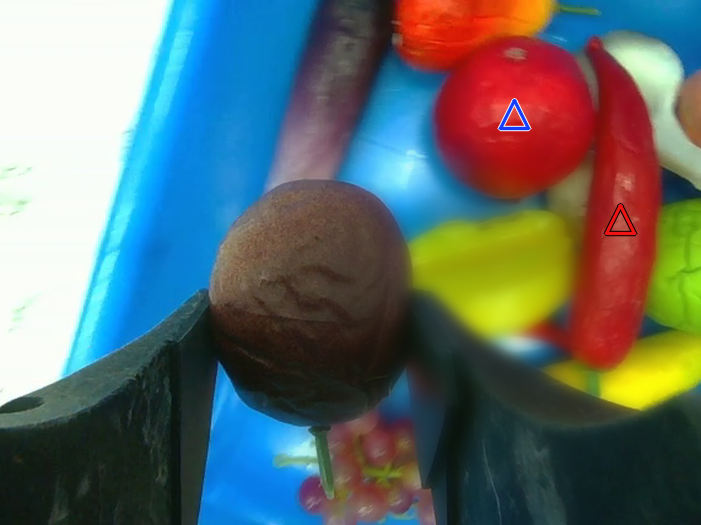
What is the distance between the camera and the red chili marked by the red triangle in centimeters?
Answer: roughly 23.0cm
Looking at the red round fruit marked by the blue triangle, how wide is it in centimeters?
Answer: roughly 6.7cm
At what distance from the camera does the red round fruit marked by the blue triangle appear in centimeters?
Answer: roughly 22.3cm
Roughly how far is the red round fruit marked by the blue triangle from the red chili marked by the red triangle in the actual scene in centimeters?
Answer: roughly 6.6cm
